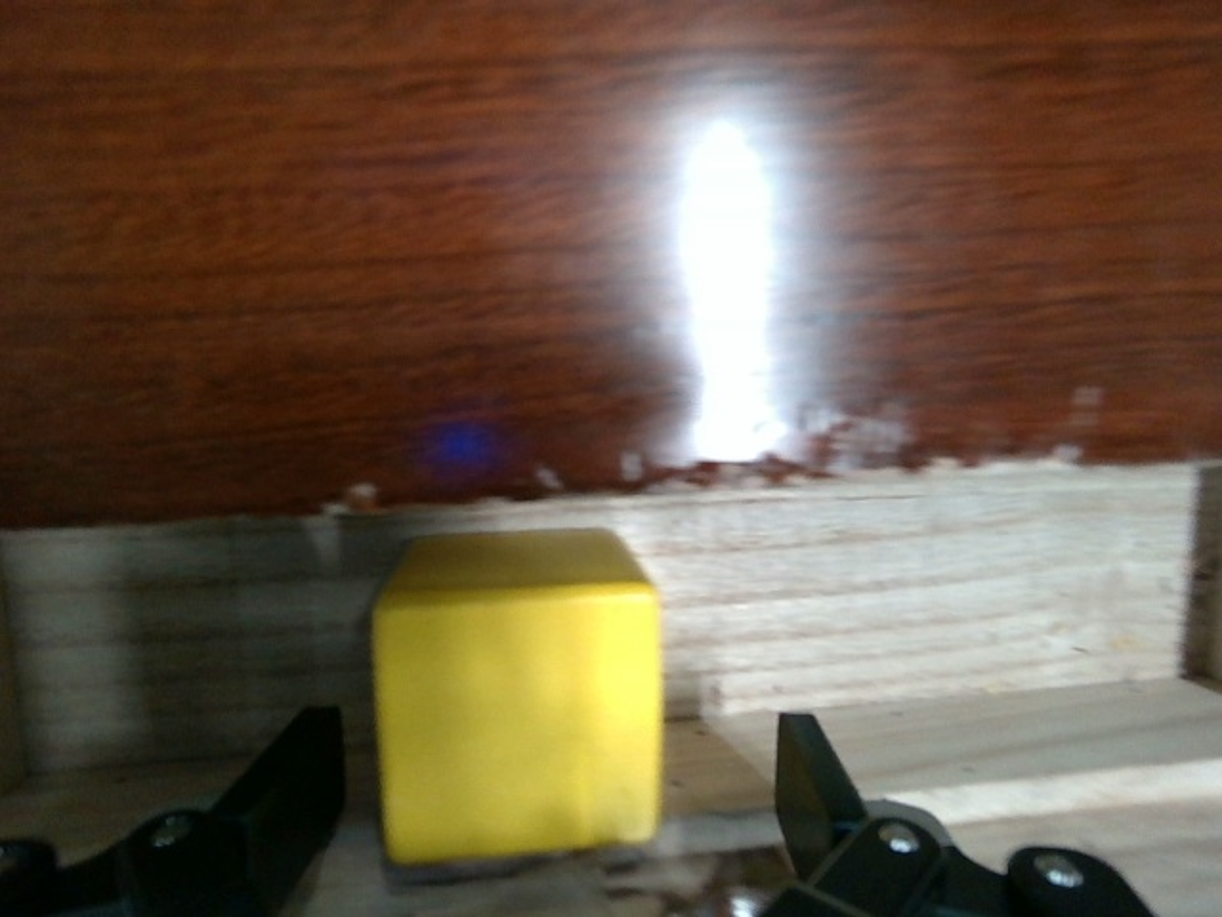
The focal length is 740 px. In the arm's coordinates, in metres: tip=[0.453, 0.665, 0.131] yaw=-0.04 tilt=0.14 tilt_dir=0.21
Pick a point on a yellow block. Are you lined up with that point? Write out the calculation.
Yellow block: pixel (518, 692)
Going straight down, the gripper lands at: (567, 730)
Offset right in the image ≈ -0.011 m
Offset up in the image ≈ 0.025 m
Image right, in the arm's axes = (cos(yaw), sin(yaw)) = (cos(-0.04), sin(-0.04)) = (0.999, -0.040)
Image up, in the arm's axes = (-sin(yaw), cos(yaw)) = (0.040, 0.999)
Move = offset right * image right + offset up * image up = -0.011 * (0.999, -0.040) + 0.025 * (0.040, 0.999) = (-0.010, 0.025) m
Target = tip + move = (0.453, 0.665) + (-0.010, 0.025) = (0.443, 0.690) m
Distance to move = sqrt((-0.010)^2 + 0.025^2) = 0.027 m
Lined up (within 0.02 m)? 0.027 >= 0.02, so no
